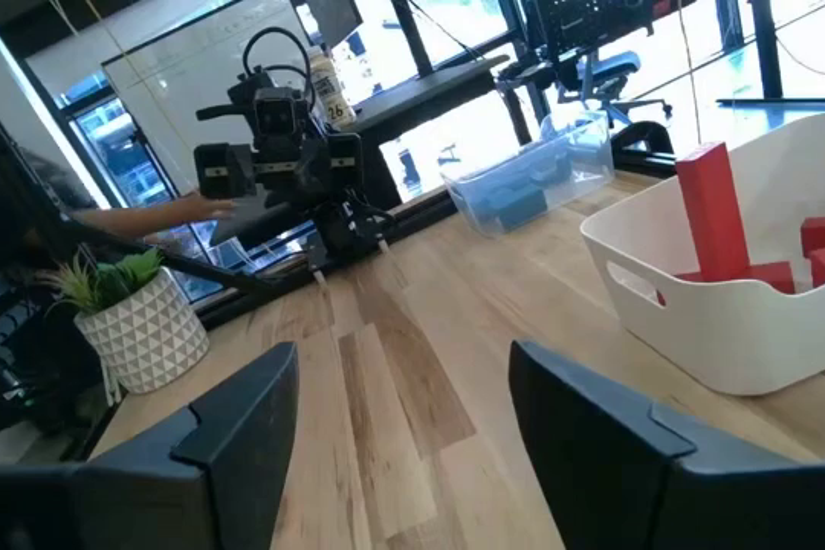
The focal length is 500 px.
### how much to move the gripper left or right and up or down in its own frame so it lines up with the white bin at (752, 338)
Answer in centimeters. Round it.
19 cm right and 6 cm down.

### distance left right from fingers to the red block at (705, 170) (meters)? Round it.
0.20 m right.

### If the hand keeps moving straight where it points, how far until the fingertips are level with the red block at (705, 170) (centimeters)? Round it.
Approximately 22 cm.

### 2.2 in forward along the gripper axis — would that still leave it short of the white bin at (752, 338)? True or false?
True.

